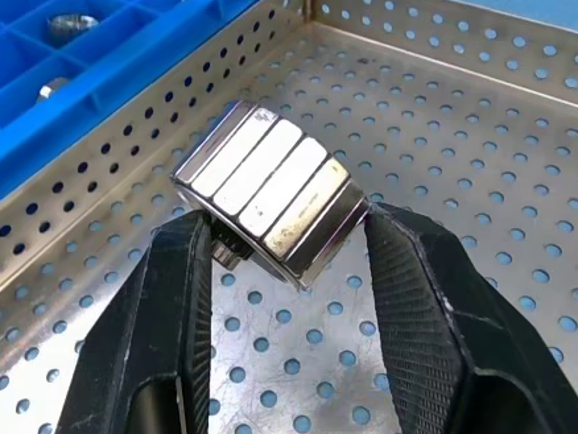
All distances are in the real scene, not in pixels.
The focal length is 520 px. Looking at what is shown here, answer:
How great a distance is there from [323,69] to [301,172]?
228 millimetres

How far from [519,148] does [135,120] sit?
18.7cm

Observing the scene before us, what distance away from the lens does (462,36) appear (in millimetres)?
292

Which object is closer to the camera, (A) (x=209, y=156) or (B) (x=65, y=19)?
(A) (x=209, y=156)

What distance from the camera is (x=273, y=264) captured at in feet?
0.305

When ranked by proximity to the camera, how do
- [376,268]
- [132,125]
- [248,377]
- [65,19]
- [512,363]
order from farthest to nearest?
1. [65,19]
2. [132,125]
3. [248,377]
4. [376,268]
5. [512,363]

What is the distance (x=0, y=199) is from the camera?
20.6 cm

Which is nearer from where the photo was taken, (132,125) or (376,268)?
(376,268)

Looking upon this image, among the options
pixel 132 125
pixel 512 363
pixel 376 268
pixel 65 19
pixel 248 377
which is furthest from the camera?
pixel 65 19

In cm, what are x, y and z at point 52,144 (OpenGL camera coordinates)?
(-10.4, 3.1, -21.5)

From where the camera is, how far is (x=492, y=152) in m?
0.263

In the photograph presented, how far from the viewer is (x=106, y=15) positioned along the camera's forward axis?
312 millimetres

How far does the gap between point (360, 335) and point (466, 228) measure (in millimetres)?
70

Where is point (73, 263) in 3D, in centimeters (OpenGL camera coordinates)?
(-10.0, -2.2, -23.1)

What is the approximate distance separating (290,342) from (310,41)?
199 mm

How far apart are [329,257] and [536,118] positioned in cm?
22.1

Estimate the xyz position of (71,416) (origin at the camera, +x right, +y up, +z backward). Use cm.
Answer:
(-2.4, -2.2, -5.6)

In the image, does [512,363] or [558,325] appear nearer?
[512,363]

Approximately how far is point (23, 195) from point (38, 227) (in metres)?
0.022

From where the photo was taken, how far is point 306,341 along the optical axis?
0.678ft

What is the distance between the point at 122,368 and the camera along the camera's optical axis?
5.9 cm

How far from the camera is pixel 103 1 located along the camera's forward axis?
30.8 centimetres

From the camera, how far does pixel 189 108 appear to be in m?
0.277
